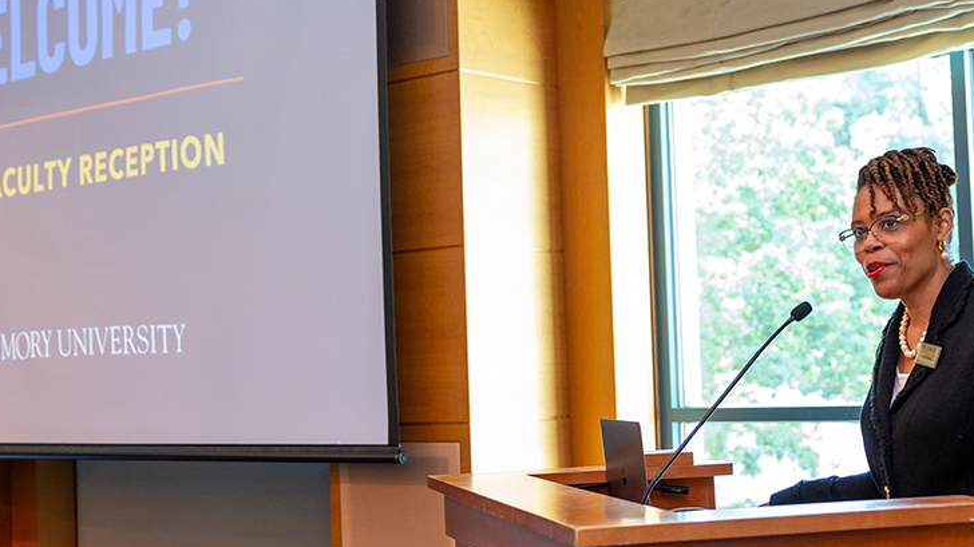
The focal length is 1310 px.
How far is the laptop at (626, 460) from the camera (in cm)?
218.2
